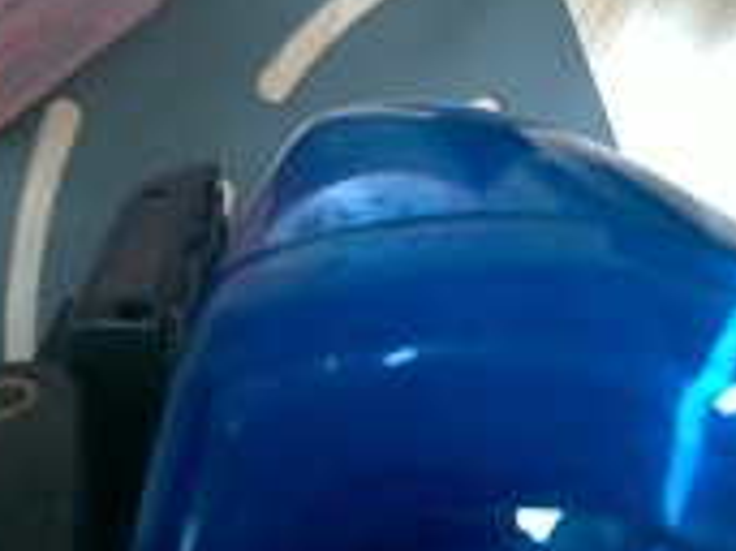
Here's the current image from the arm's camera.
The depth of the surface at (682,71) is 23 centimeters.
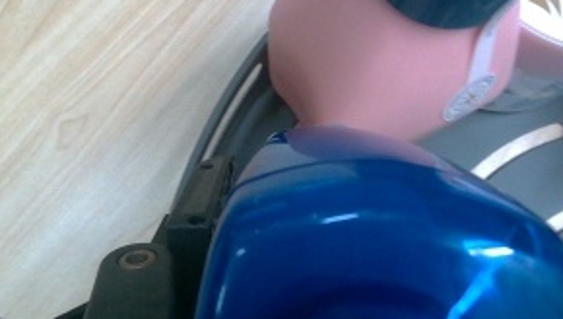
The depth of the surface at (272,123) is 21 centimeters.
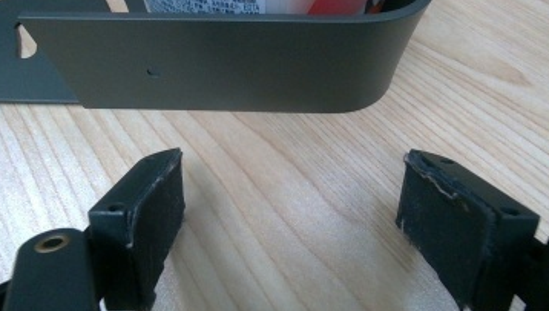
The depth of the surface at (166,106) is 12 centimeters.
